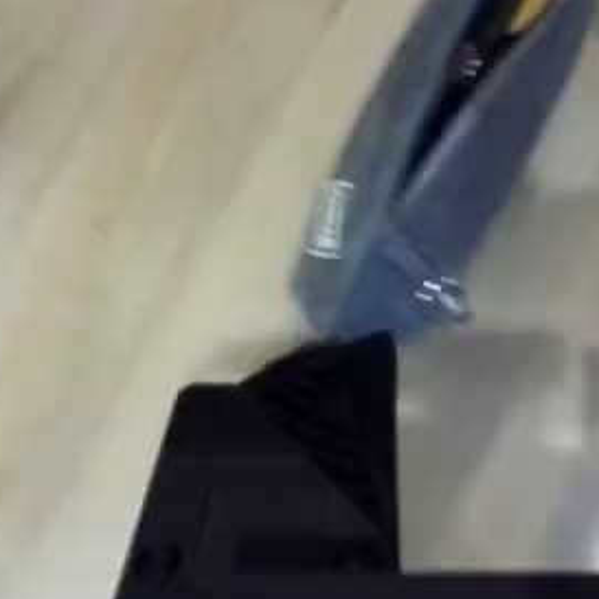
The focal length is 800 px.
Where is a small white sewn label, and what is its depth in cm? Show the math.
Location: (325, 240)
Endpoints: (323, 256), (338, 181)
Size in pixels = √((338 − 323)² + (256 − 181)²) = 76 px
True size ≈ 3.6 cm
Distance from the camera = focal length × true size / size in pixels = 800 × 3.6 / 76 = 37.9 cm
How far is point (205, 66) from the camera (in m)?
0.441
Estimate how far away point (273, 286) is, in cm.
42.2
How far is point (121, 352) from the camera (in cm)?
41.7
